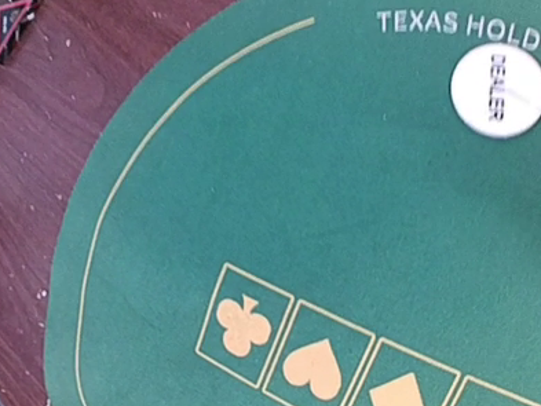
Taking depth into account, point 399,284 and point 465,168 are 0.063 meters apart.
The camera is separated from point 64,236 by 0.308 meters.
The segment joining point 456,218 and point 289,110 has a length of 0.103 meters.
The distance from the camera to point 456,218 comes out to 0.204 meters.
From where the picture was taken, point 465,168 is about 0.205 meters away.
Between point 401,332 and point 289,110, the more distant from the lens is point 289,110.
Relative to the camera, point 399,284 sits at a depth of 0.212 meters.
